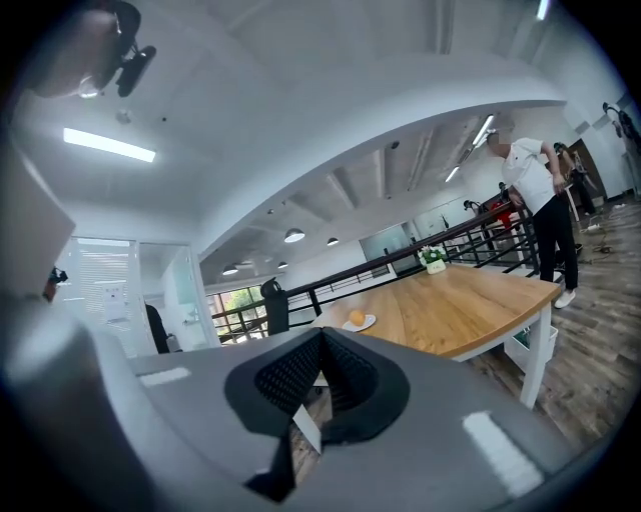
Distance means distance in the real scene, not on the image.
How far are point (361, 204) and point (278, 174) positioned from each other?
5.308m

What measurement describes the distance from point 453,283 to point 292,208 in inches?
196.82

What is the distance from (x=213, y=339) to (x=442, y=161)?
7.665m

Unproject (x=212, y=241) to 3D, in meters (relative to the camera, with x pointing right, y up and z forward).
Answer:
(-1.902, 0.218, 2.271)

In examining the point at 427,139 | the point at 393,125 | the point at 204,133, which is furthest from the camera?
the point at 427,139

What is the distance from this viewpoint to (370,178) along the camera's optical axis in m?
4.637

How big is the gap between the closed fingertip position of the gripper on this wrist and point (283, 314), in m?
1.266

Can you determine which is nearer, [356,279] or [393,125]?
[393,125]

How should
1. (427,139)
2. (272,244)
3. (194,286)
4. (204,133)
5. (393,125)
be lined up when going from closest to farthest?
(393,125) < (204,133) < (194,286) < (427,139) < (272,244)

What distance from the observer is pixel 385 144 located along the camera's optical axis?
1405 mm

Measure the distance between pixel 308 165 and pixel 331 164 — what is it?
0.820ft

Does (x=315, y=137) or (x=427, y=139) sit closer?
(x=315, y=137)

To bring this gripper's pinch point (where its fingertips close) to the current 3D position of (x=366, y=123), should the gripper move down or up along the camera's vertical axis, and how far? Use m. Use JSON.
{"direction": "up", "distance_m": 1.494}

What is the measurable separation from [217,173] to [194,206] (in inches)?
35.74

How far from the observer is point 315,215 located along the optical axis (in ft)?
19.662

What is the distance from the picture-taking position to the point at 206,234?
2.385 m

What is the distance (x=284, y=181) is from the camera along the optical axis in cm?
168.7

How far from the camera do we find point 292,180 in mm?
1637

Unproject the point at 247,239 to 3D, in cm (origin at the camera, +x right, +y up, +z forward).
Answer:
(-293.2, 57.2, 553.8)

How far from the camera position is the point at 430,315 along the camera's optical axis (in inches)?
17.12

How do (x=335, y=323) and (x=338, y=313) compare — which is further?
(x=338, y=313)

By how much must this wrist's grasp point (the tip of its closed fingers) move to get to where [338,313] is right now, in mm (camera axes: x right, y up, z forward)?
(104, -323, 803)

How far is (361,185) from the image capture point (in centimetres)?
497.9

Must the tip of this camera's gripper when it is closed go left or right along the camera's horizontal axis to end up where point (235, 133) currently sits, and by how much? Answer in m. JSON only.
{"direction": "left", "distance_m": 1.316}

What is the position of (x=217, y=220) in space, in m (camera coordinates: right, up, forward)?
(-1.795, 0.576, 2.248)

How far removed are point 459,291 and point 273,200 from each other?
6.609ft

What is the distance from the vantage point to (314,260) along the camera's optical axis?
289.27 inches
